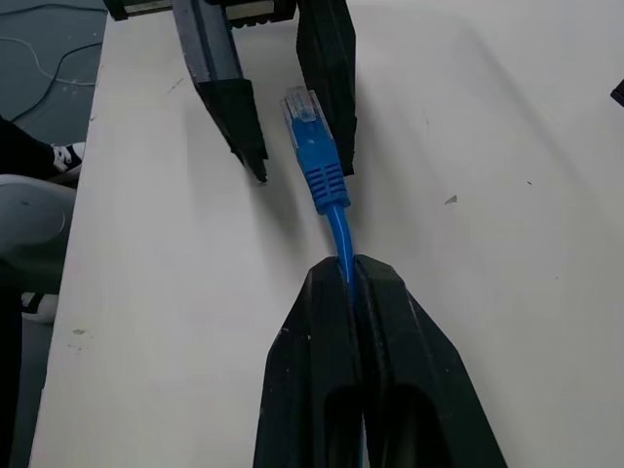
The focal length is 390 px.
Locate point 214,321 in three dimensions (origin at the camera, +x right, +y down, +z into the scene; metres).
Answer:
(-0.034, 0.032, 0.141)

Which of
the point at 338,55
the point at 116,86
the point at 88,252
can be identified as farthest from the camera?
the point at 116,86

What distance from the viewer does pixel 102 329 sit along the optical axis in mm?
142

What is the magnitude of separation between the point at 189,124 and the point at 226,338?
0.348 feet

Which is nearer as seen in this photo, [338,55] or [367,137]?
[338,55]

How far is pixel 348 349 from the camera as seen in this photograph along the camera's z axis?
6.4 cm

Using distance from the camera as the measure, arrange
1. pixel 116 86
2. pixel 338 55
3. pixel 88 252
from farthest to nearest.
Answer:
1. pixel 116 86
2. pixel 88 252
3. pixel 338 55

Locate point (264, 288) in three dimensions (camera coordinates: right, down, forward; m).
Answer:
(-0.016, 0.021, 0.147)

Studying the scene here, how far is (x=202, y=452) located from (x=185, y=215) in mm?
90

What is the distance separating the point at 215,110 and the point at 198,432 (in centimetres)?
10.4

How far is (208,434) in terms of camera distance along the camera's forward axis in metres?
0.12

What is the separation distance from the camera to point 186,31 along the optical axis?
11.9cm

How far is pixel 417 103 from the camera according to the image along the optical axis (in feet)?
0.62

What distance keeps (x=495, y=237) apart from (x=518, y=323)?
3.5 cm

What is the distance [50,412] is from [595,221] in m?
0.22

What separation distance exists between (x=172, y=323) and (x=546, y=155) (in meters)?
0.18

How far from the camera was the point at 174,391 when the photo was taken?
0.430ft

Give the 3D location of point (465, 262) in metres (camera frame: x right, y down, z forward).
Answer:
(0.063, 0.011, 0.151)

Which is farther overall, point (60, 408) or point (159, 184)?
point (159, 184)

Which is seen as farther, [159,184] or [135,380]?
[159,184]

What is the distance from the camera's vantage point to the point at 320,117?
0.409ft

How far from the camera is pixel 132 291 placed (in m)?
0.15

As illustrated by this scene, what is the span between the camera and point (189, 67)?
0.391ft
